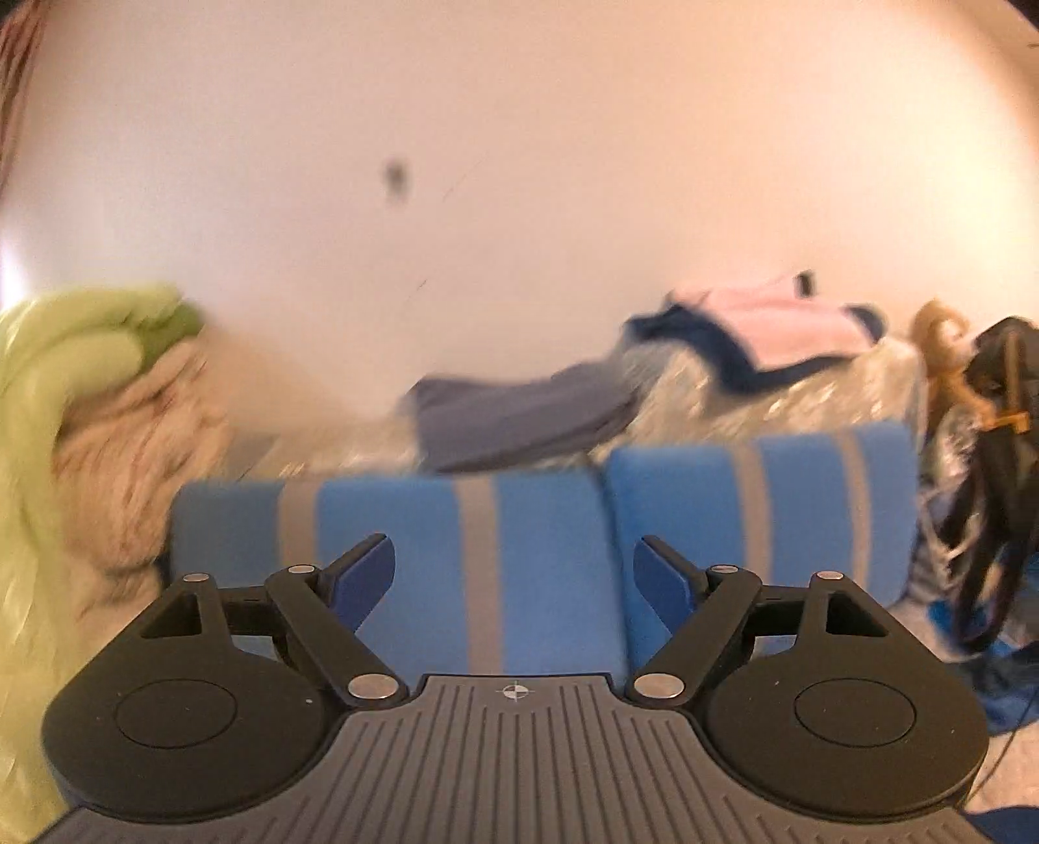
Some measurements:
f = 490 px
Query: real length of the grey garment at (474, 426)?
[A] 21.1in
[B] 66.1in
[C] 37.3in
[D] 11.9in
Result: D
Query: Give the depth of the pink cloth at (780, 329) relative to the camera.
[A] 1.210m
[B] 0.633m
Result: B
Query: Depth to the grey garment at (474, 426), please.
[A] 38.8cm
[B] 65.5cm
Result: B
